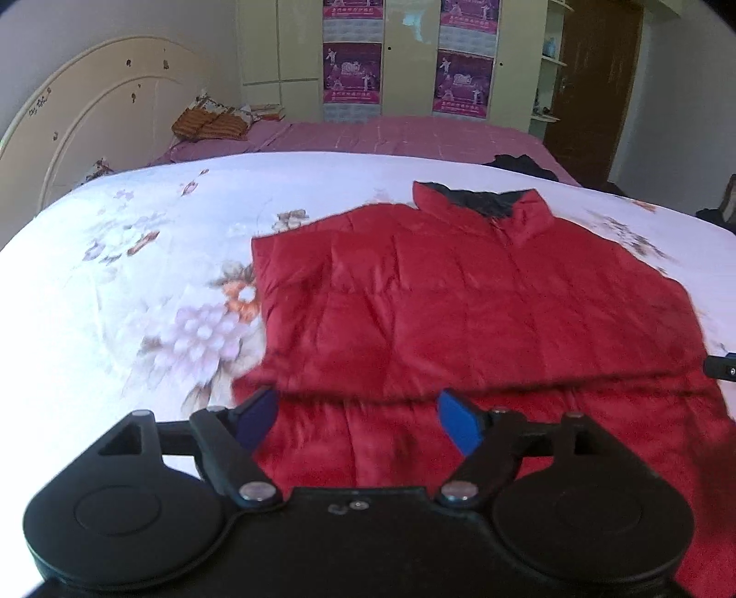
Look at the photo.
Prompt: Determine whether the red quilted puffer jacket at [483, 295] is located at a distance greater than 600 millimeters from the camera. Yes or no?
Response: no

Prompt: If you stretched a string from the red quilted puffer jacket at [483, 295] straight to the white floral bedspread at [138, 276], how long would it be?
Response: 329 millimeters

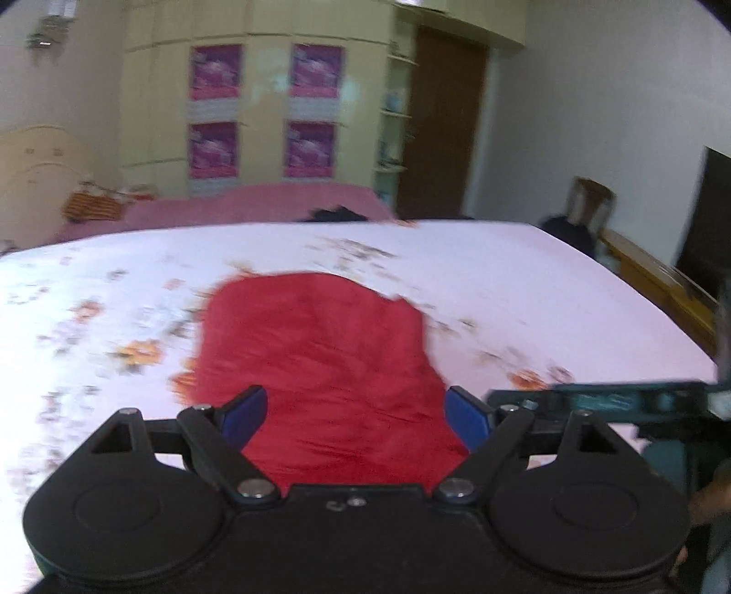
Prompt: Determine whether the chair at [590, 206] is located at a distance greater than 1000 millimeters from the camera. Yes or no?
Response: yes

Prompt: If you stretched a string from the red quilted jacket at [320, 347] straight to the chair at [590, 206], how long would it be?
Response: 2440 millimeters

